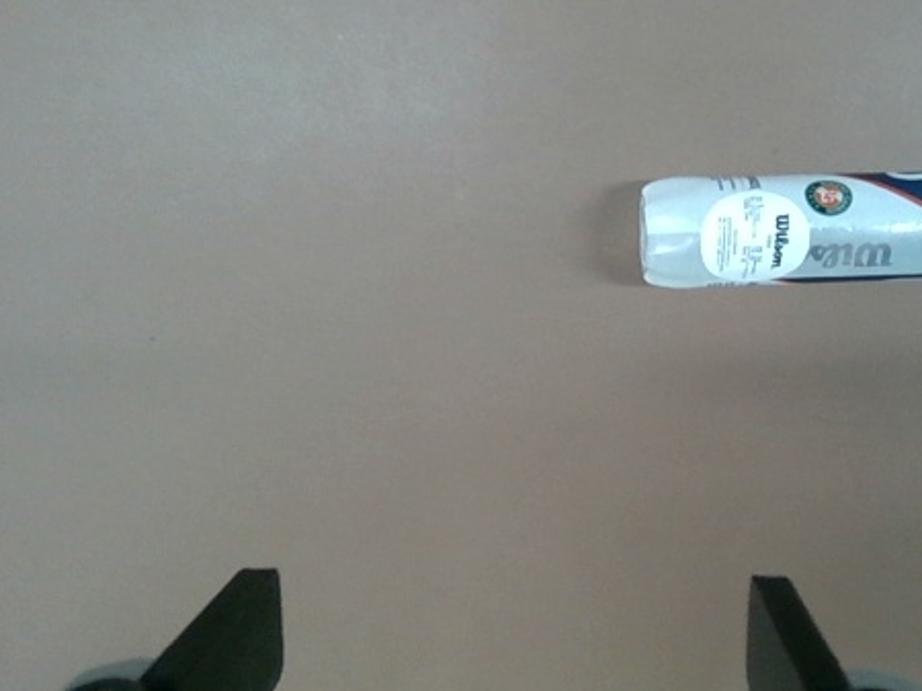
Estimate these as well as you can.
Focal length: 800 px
> Tell me how much farther the gripper must advance to line up with the can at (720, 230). Answer in inches. Leave out the unit.
13.9
> Tell me the sideways offset of the can relative to the end effector. Answer in inches. Leave out the unit. Count right as positive.
4.3
